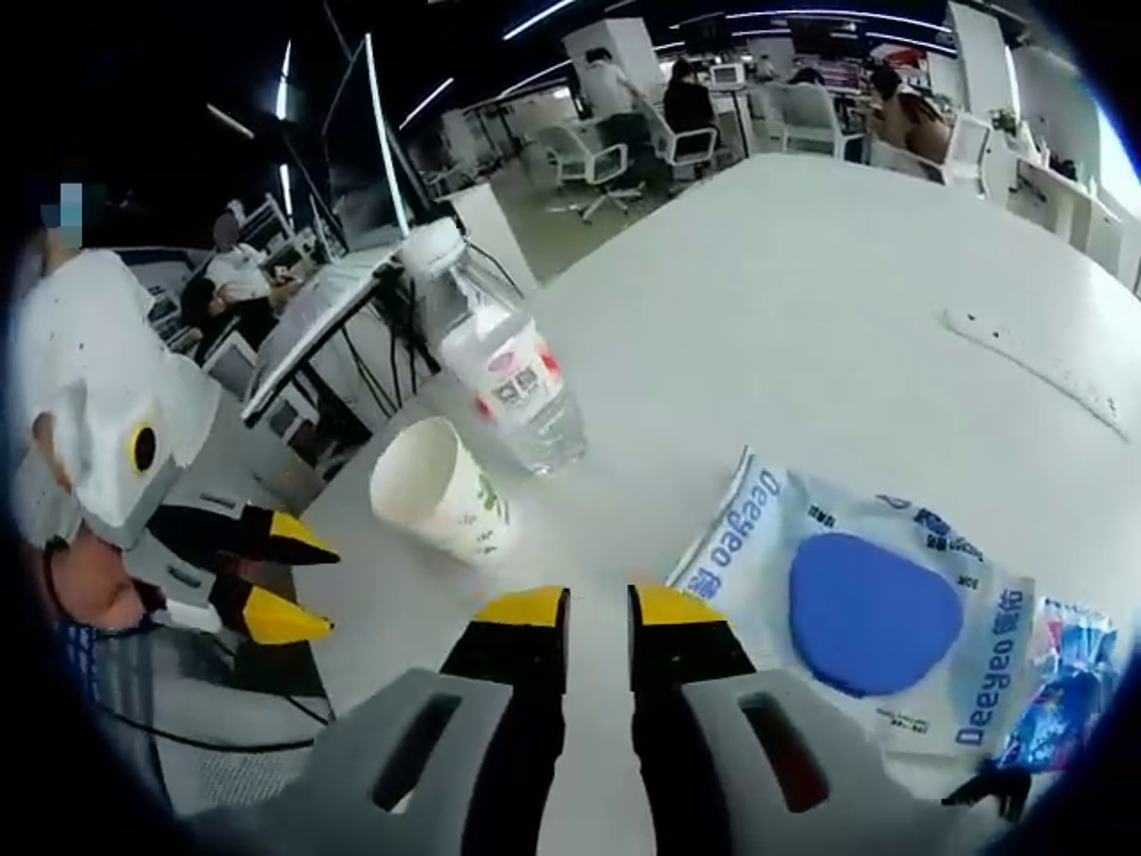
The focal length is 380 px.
the bottle @ [482, 330]_width:
4.9 centimetres.
depth to the bottle @ [482, 330]:
17.3 centimetres.
depth at the paper cup @ [430, 489]:
21.2 centimetres.
